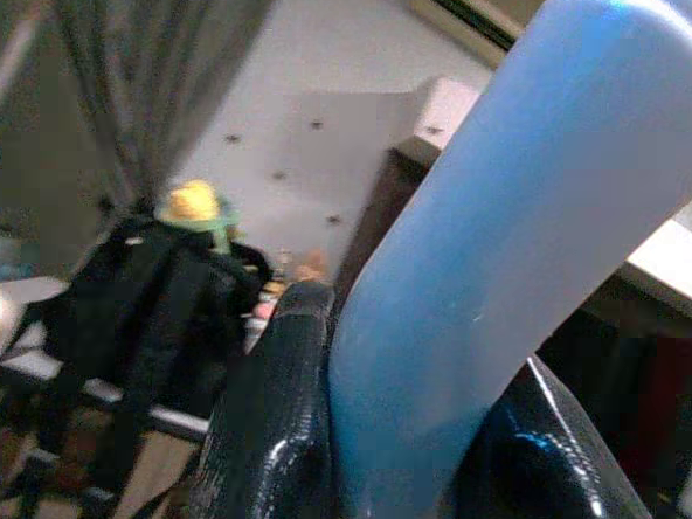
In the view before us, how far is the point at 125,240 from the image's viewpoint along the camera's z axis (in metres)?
0.718

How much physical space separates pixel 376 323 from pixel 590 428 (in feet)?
0.097

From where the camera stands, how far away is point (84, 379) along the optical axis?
59.6 cm

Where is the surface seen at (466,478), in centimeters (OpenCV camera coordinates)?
(1.7, 3.0, 6.5)

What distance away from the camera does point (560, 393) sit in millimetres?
62

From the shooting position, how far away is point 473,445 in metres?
0.064

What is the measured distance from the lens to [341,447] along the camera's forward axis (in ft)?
0.206

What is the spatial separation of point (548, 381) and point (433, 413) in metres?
0.016

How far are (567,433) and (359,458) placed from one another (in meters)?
0.026

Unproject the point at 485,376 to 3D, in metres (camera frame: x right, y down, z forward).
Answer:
(0.018, 0.015, 0.061)

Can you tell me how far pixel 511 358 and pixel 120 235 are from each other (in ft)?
2.528

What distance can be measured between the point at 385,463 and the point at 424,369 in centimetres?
1.4

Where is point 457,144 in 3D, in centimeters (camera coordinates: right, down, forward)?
(1.4, -1.4, 5.9)

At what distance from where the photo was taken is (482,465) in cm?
6.2

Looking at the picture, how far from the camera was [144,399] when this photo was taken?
0.602 meters

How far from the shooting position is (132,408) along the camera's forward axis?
0.598 meters

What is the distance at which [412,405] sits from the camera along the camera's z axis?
6.3cm
